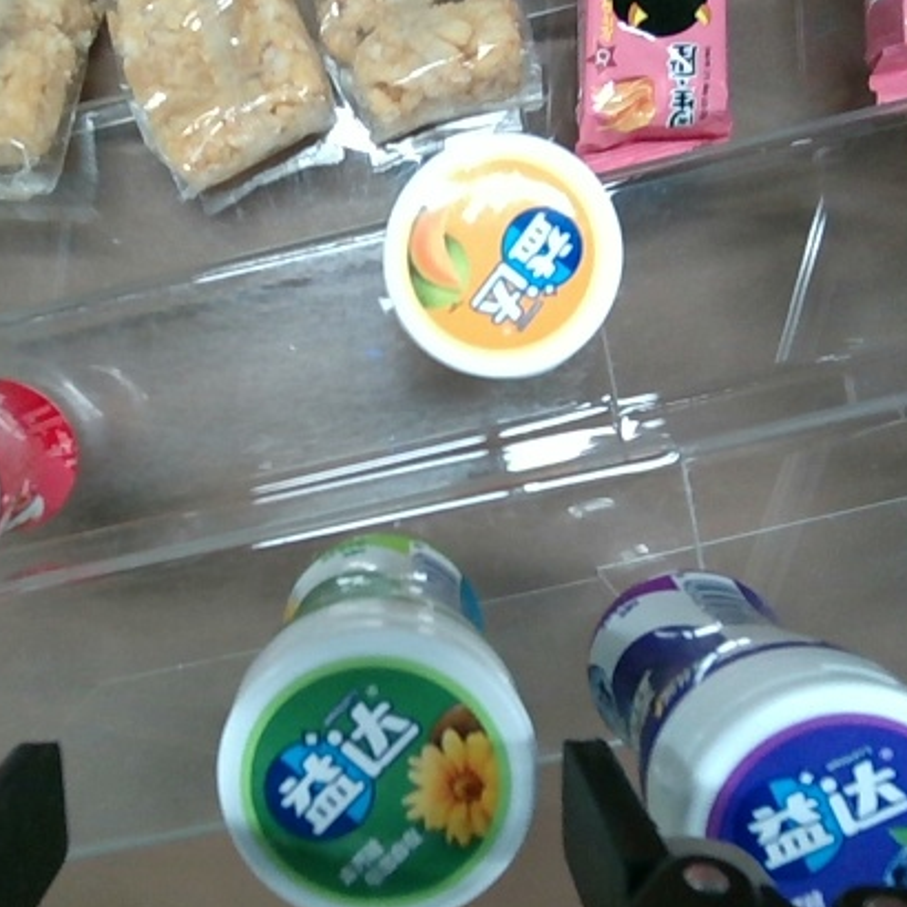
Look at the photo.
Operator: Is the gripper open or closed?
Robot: The gripper is open.
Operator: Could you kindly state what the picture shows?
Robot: The picture shows a gripper positioned above clear shelves displaying round-lidded containers and wrapped snacks.
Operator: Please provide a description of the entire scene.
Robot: The photo looks down on tiered, clear plastic shelving that holds small packaged snacks and round containers. Three white-rimmed containers with orange, green and purple-blue lids bear Chinese lettering, while clear-wrapped crumbly blocks and pink packets lie along the top and part of a red round object appears at the left. The dark fingers of a gripper are visible at the bottom.
